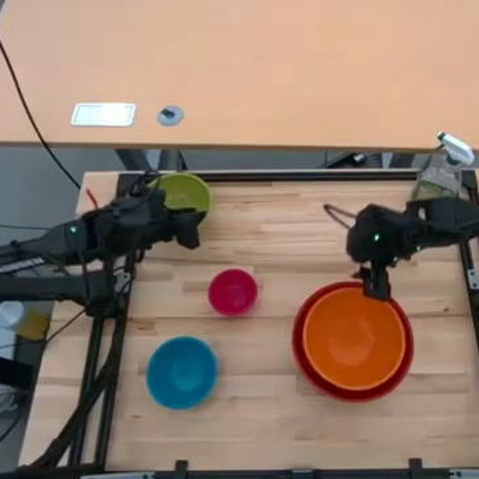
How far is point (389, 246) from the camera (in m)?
0.760
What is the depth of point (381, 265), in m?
0.804
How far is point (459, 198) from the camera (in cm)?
67.4
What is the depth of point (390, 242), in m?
0.714
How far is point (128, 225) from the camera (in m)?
0.694
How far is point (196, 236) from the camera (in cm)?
79.2
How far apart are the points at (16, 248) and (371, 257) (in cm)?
61.1
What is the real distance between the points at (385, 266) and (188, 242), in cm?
37.6
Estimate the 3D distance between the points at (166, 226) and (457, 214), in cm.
52.3
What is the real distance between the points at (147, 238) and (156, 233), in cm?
2.1
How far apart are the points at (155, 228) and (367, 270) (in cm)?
41.2
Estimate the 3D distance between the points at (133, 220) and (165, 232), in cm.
11.9
